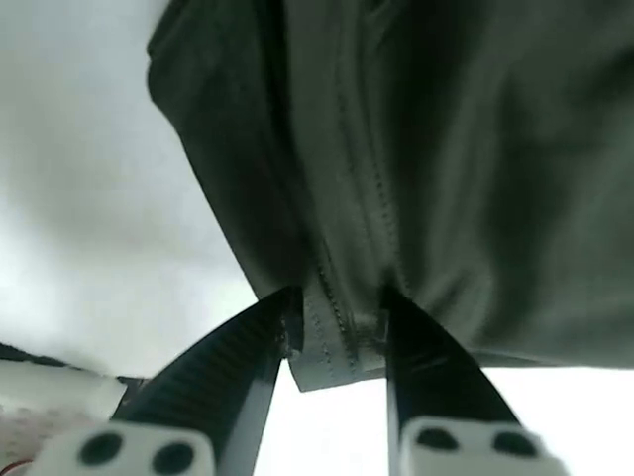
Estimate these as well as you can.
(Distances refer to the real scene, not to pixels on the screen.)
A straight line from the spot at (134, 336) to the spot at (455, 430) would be 113 millimeters long.
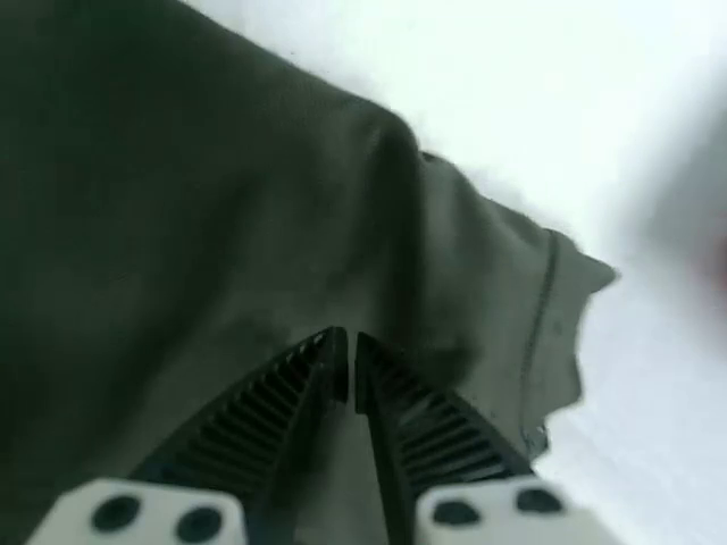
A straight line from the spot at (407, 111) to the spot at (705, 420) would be 142 millimeters long.
